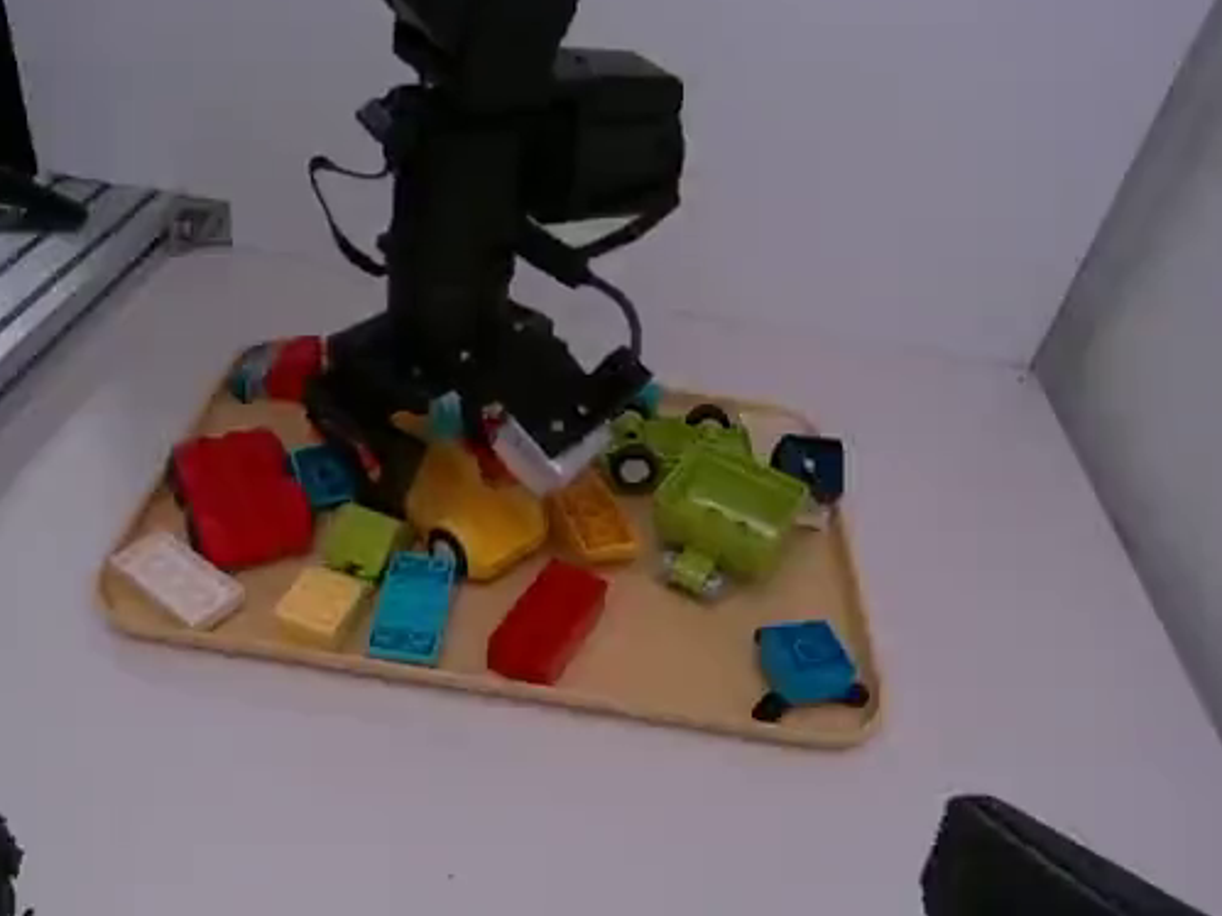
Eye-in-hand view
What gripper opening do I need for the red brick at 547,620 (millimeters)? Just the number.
35
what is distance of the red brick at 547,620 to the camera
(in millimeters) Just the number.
446
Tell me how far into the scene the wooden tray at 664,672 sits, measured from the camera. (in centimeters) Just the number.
45.7
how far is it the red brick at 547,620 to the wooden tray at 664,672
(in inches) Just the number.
2.5
